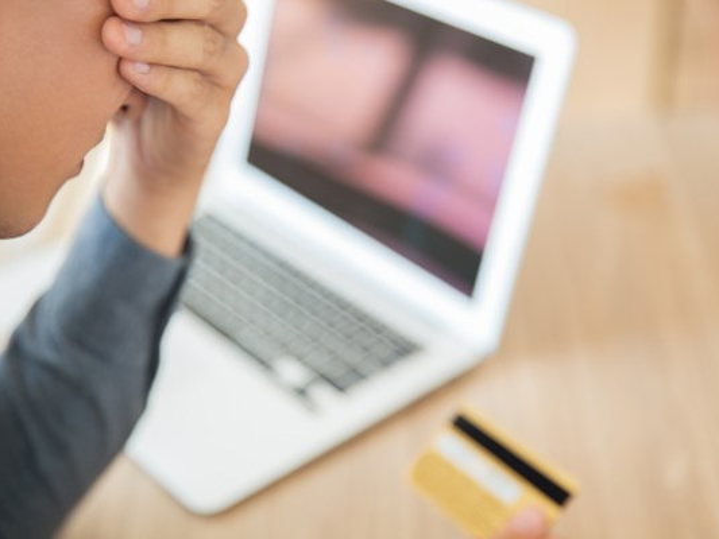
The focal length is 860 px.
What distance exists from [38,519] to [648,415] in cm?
51

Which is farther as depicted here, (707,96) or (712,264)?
(707,96)

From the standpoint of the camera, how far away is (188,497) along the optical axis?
663mm

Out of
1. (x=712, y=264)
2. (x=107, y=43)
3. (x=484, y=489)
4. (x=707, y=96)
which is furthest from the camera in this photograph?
(x=707, y=96)

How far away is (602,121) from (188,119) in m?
0.71

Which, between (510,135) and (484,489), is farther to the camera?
(510,135)

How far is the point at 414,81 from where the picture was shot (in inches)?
32.4

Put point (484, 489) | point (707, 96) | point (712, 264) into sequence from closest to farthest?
point (484, 489)
point (712, 264)
point (707, 96)

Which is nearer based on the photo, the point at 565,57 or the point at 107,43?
the point at 107,43

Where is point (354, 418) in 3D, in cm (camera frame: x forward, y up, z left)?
(73, -13, 0)

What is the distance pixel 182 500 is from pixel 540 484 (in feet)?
0.89

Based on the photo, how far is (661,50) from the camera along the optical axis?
8.40ft

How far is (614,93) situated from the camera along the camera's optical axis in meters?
2.34

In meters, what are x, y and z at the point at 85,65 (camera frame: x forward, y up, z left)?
(0.43, 0.10, 0.13)

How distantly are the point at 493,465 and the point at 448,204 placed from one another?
0.27 metres

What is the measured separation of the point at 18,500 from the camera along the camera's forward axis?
64cm

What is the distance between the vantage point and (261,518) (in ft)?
2.18

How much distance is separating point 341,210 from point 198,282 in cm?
16

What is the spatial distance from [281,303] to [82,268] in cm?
21

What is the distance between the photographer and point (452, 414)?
76cm

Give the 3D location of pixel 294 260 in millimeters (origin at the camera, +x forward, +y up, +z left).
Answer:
(897, 9, 67)

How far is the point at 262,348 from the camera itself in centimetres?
79

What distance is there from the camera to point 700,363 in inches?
31.9
